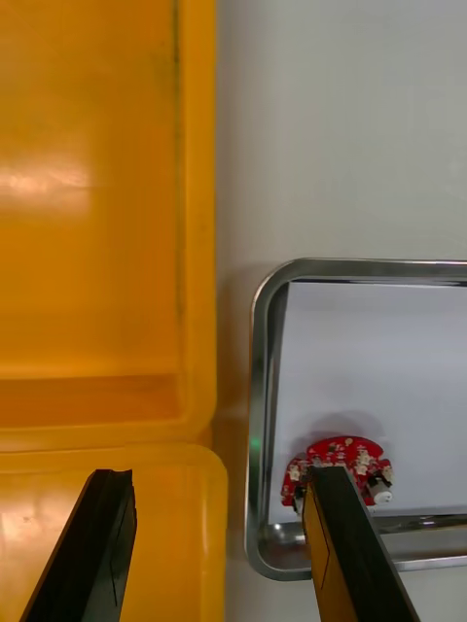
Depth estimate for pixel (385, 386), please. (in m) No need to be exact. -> 0.32 meters.
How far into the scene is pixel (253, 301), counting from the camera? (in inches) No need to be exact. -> Somewhere near 10 inches.
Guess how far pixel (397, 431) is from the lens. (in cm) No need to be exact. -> Its depth is about 32 centimeters.
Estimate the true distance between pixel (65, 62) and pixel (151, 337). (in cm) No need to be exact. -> My estimate is 19 centimeters.
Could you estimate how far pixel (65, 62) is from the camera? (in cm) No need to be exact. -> Approximately 25 centimeters.
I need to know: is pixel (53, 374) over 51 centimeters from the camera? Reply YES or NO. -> NO
